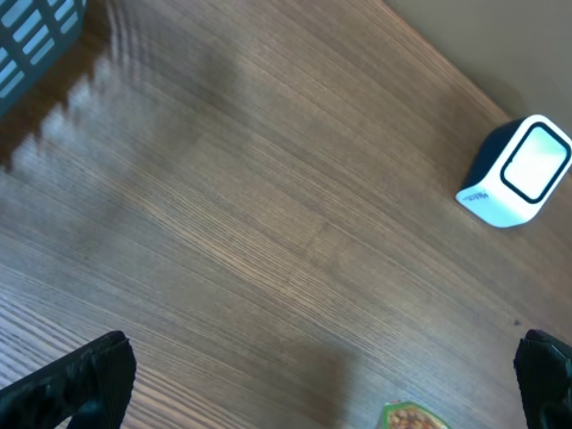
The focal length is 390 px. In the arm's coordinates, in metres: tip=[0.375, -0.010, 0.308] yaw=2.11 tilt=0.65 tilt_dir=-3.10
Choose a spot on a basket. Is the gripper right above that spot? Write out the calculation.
Basket: pixel (10, 36)
Where the gripper would land: (215, 277)
Gap right in the picture ≈ -0.154 m
Gap up in the picture ≈ 0.171 m
Picture right, in the arm's axes = (cos(yaw), sin(yaw)) = (cos(2.11), sin(2.11)) = (-0.513, 0.858)
Picture up, in the arm's axes = (-sin(yaw), cos(yaw)) = (-0.858, -0.513)
Move = gap right · picture right + gap up · picture up = -0.154 · (-0.513, 0.858) + 0.171 · (-0.858, -0.513) = (-0.068, -0.220) m
New position = tip + move = (0.375, -0.010) + (-0.068, -0.220) = (0.307, -0.230) m
Distance to move = √((-0.068)² + (-0.220)²) = 0.230 m
Lined up (within 0.02 m)? 0.230 ≥ 0.02, so no
